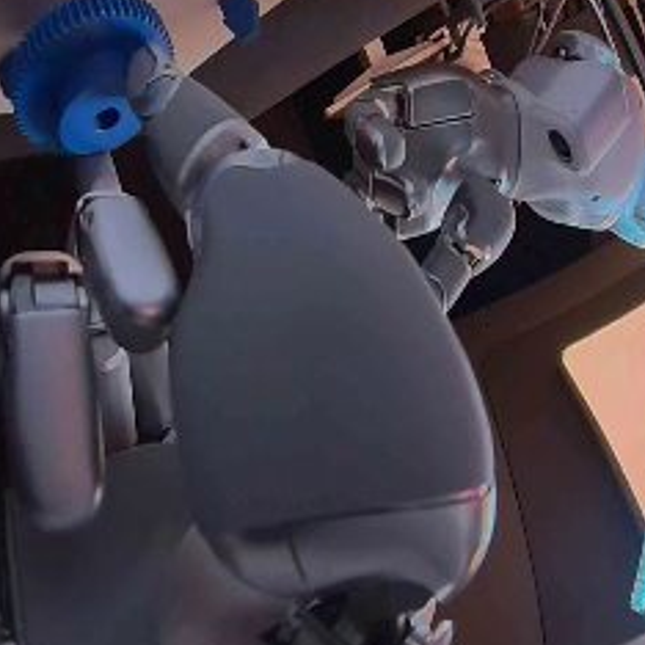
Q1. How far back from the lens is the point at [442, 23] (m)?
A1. 1.37 meters, roughly.

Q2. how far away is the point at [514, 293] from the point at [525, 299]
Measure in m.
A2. My estimate is 0.12 meters.

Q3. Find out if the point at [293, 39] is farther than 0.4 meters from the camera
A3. No.

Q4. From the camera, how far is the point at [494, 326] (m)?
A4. Its depth is about 2.69 meters.

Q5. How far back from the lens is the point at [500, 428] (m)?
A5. Roughly 2.04 meters from the viewpoint.

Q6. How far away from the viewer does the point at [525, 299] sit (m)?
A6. About 2.74 meters.

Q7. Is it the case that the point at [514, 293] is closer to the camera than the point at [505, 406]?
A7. No.

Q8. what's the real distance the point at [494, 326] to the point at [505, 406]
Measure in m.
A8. Looks like 0.68 meters.

